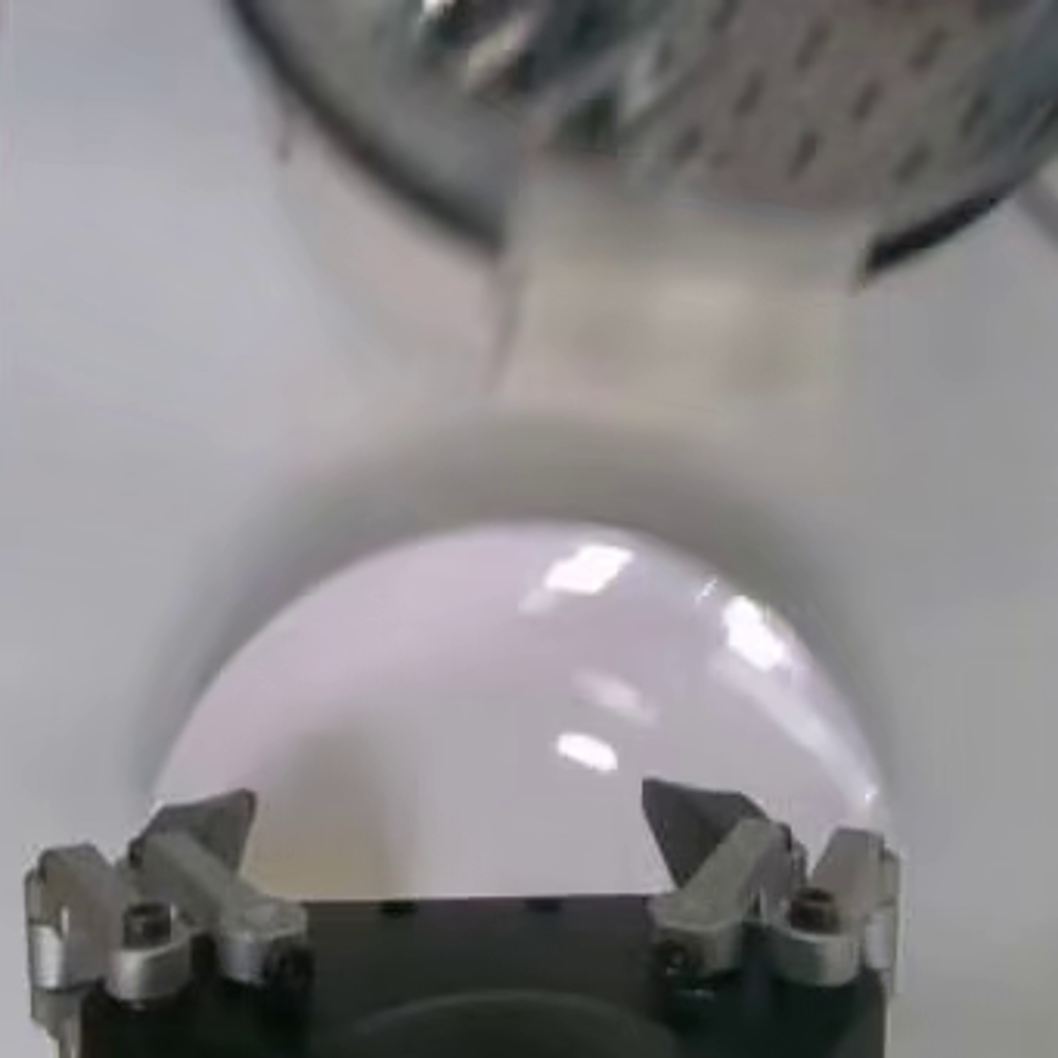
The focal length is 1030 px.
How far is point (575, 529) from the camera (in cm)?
42.7
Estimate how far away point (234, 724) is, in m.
0.41
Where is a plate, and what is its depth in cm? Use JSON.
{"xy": [513, 715], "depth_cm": 43.6}
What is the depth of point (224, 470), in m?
0.43
